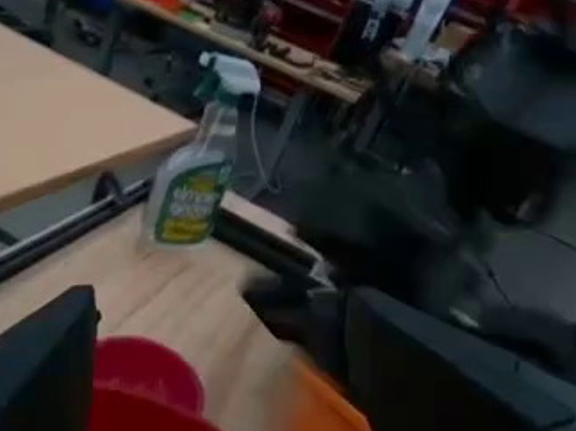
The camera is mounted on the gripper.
The actual distance between the point at (9, 132) and the point at (323, 11) is close to 4712mm.
From the viewpoint of this photo, the point at (209, 319) is 727mm away.
The distance from the camera to the point at (131, 403) is 414mm.
Along the camera's viewing axis, the point at (159, 161) is 1061mm out.
